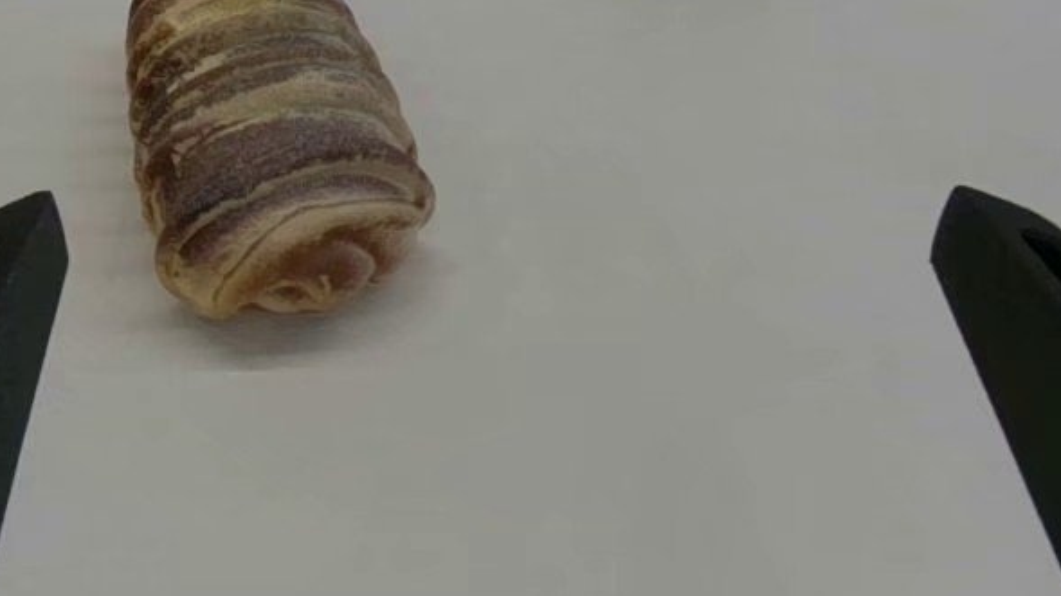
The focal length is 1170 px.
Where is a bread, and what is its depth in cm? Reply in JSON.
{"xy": [287, 193], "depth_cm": 26.3}
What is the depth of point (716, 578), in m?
0.229
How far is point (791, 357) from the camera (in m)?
0.275
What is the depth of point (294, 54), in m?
0.299
